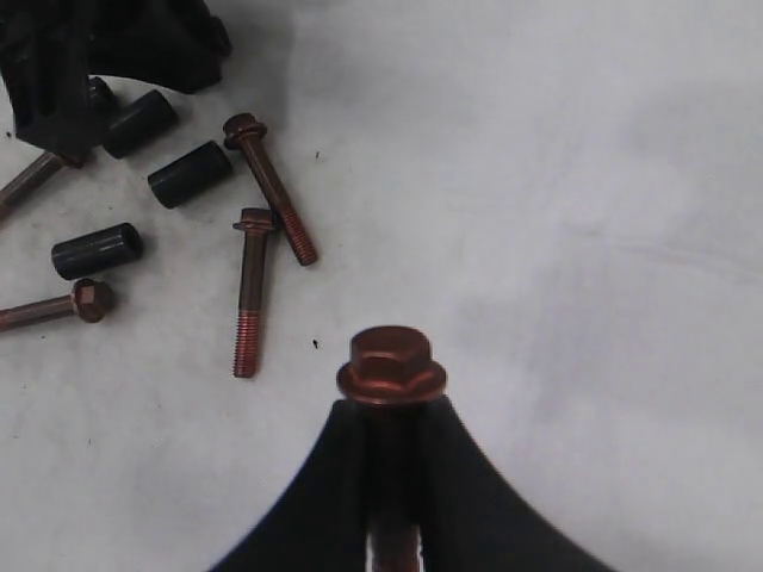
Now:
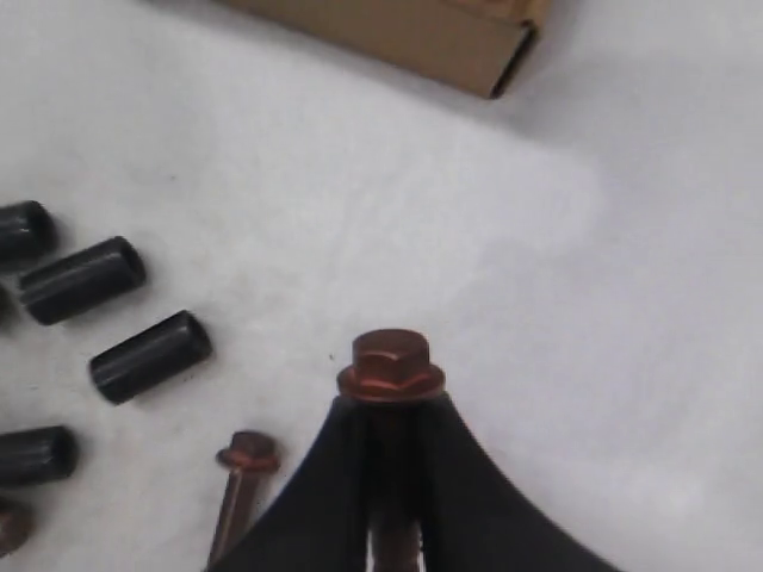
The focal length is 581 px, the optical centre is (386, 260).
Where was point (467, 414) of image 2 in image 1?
[397, 161]
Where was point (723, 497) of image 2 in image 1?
[581, 179]
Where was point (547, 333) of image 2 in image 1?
[438, 101]
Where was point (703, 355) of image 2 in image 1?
[544, 91]
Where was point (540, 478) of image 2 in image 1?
[453, 192]
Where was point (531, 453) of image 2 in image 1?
[443, 177]
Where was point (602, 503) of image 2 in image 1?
[497, 199]
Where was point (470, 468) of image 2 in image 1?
on the gripper
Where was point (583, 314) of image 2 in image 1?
[458, 84]
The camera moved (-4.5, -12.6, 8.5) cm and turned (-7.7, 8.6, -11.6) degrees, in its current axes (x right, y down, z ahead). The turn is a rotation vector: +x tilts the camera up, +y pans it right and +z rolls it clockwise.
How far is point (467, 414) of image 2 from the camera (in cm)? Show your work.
Match in image 1: (397, 161)
Lens distortion: small
With the camera's turn undone = (397, 161) rotated by (7.7, -8.6, 11.6) degrees = (337, 73)
Shift in y = 73 - 414 = -341 px
Pixels from centre = 73 - 260 = -187 px
Depth = (focal length * move down - pixels from centre * move ahead) / shift = (581 * (-12.6) - (-187) * 8.5) / (-341) = (-7320.6 - (-1589.5)) / (-341) = -5731.1 / (-341) = 16.8 cm
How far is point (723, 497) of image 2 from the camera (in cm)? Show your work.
Match in image 1: (581, 179)
Lens distortion: small
With the camera's turn undone = (581, 179) rotated by (7.7, -8.6, 11.6) degrees = (511, 135)
Shift in y = 135 - 497 = -362 px
Pixels from centre = 135 - 260 = -125 px
Depth = (focal length * move down - pixels from centre * move ahead) / shift = (581 * (-12.6) - (-125) * 8.5) / (-362) = (-7320.6 - (-1062.5)) / (-362) = -6258.1 / (-362) = 17.3 cm
